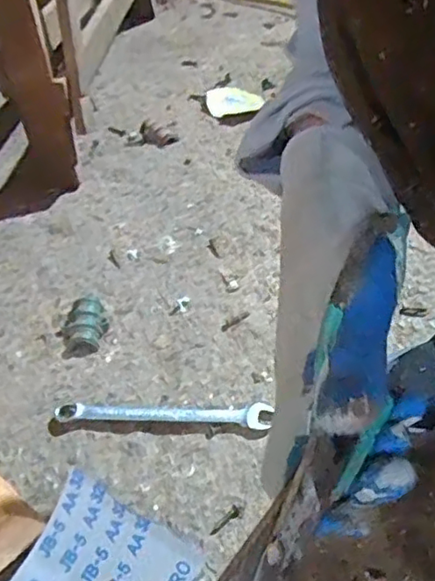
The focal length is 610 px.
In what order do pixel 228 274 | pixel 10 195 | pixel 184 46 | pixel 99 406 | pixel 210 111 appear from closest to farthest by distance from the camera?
pixel 99 406 → pixel 228 274 → pixel 10 195 → pixel 210 111 → pixel 184 46

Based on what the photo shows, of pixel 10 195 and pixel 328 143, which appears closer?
pixel 328 143

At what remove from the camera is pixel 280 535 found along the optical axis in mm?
209

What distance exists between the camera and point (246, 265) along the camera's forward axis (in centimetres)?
63.8

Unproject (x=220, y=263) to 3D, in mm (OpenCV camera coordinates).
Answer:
(6, -24, 642)

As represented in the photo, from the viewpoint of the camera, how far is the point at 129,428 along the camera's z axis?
19.57 inches

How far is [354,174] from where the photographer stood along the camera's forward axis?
271 millimetres

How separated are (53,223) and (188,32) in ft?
1.801

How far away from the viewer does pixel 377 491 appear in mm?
267

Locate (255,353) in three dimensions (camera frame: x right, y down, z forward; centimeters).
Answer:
(3.6, 5.9, 54.9)

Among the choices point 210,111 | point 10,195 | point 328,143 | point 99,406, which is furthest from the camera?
point 210,111

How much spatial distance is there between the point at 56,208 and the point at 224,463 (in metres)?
0.391

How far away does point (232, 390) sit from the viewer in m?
0.522

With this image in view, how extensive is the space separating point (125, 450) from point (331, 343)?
312mm

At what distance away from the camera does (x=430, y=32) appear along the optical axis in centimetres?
18.9

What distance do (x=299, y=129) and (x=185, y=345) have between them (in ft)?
1.016

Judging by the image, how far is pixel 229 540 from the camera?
422mm

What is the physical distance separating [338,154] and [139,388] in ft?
1.041

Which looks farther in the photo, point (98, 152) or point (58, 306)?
point (98, 152)

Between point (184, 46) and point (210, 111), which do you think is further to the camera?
point (184, 46)

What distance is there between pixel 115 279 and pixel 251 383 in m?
0.192

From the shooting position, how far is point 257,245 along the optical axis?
66.0cm

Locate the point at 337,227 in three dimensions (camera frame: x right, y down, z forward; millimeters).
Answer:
(51, -25, 255)
